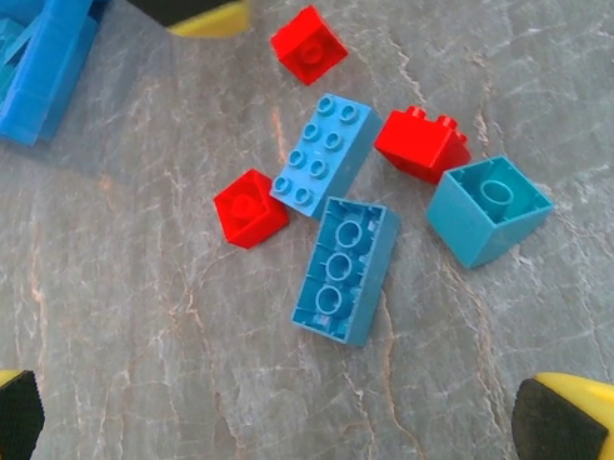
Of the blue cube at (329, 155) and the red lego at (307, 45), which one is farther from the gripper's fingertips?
the red lego
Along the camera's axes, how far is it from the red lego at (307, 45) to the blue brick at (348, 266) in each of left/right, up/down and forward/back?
right by 1.7 cm, down by 12.0 cm, back by 3.5 cm
